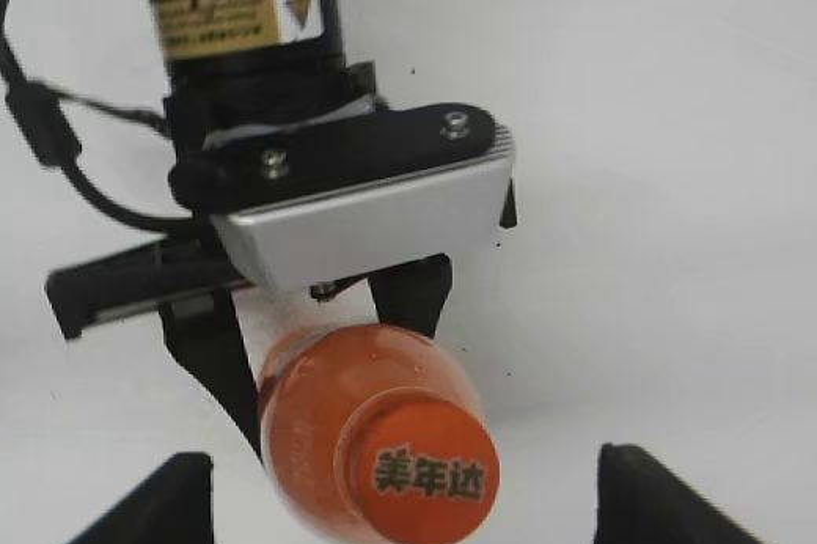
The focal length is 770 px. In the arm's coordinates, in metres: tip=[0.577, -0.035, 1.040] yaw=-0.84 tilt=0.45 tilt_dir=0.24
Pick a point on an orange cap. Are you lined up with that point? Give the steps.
Orange cap: at (423, 459)
Going straight down, the gripper lands at: (382, 482)
Error right in the picture ~ 0.008 m
Error up in the picture ~ 0.004 m
Picture right, in the arm's axes = (cos(yaw), sin(yaw)) = (cos(-0.84), sin(-0.84)) = (0.667, -0.745)
Picture up, in the arm's axes = (-sin(yaw), cos(yaw)) = (0.745, 0.667)
Move = error right * picture right + error up * picture up = 0.008 * (0.667, -0.745) + 0.004 * (0.745, 0.667) = (0.008, -0.003) m
New position = tip + move = (0.577, -0.035) + (0.008, -0.003) = (0.585, -0.038) m
Length of the move = sqrt(0.008**2 + (-0.003)**2) = 0.009 m
Lined up (within 0.02 m)? 0.009 < 0.02, so yes
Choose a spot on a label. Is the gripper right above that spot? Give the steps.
Label: at (197, 27)
Going straight down, the gripper lands at: (382, 482)
Error right in the picture ~ -0.034 m
Error up in the picture ~ 0.112 m
Picture right, in the arm's axes = (cos(yaw), sin(yaw)) = (cos(-0.84), sin(-0.84)) = (0.667, -0.745)
Picture up, in the arm's axes = (-sin(yaw), cos(yaw)) = (0.745, 0.667)
Move = error right * picture right + error up * picture up = -0.034 * (0.667, -0.745) + 0.112 * (0.745, 0.667) = (0.061, 0.100) m
New position = tip + move = (0.577, -0.035) + (0.061, 0.100) = (0.638, 0.065) m
Length of the move = sqrt(0.061**2 + 0.100**2) = 0.117 m
Lined up (within 0.02 m)? 0.117 >= 0.02, so no
